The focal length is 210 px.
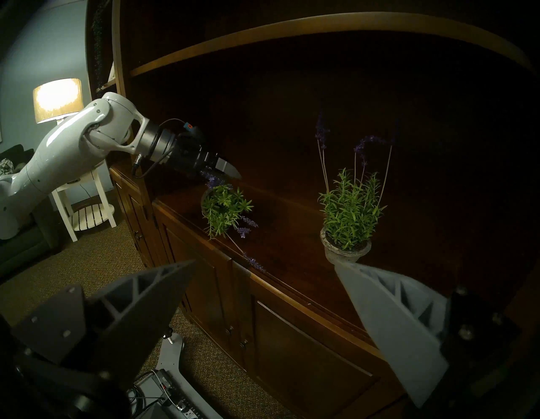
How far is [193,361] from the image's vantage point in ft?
2.892

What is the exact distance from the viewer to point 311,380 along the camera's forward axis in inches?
17.14

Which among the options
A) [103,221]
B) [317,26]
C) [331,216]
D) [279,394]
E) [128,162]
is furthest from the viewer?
[103,221]

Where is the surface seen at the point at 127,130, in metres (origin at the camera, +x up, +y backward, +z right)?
(0.153, -0.374, -0.277)

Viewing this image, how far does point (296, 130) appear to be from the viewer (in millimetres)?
558

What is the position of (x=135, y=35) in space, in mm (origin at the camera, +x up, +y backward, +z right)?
(483, -461, -367)

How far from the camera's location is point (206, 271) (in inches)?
22.51

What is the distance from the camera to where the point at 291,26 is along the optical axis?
0.198 meters

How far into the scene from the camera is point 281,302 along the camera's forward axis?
378 mm

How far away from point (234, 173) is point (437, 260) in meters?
0.519

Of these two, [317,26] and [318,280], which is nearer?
[317,26]

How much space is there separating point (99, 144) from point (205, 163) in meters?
0.211

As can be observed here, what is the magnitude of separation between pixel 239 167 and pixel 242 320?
0.513 meters

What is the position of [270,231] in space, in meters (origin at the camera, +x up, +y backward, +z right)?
(-0.061, -0.527, 0.011)

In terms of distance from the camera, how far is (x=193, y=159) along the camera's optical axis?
0.445 meters

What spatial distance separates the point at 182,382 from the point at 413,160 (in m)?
1.101

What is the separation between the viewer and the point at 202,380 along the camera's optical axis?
0.807 meters

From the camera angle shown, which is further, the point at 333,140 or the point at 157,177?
the point at 157,177

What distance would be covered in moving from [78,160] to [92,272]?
4.748 feet

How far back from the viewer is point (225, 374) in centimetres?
84.0

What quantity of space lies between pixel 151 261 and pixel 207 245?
2.596 feet

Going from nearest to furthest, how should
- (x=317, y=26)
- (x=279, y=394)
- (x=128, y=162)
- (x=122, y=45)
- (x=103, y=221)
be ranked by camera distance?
(x=317, y=26)
(x=122, y=45)
(x=279, y=394)
(x=128, y=162)
(x=103, y=221)
